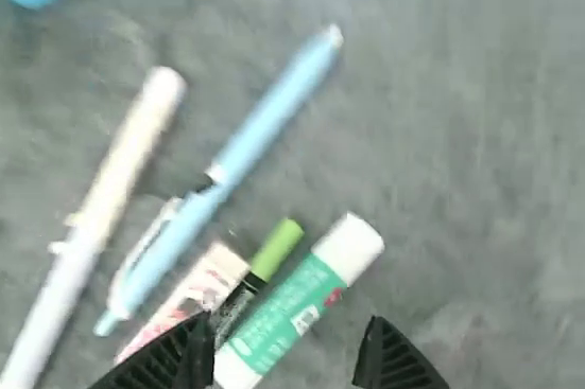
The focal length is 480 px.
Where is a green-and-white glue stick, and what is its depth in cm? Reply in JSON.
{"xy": [299, 303], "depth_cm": 17.9}
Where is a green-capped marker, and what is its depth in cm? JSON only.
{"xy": [264, 262], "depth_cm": 18.7}
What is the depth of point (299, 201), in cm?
19.3
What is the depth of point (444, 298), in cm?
20.3
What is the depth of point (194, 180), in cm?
18.7
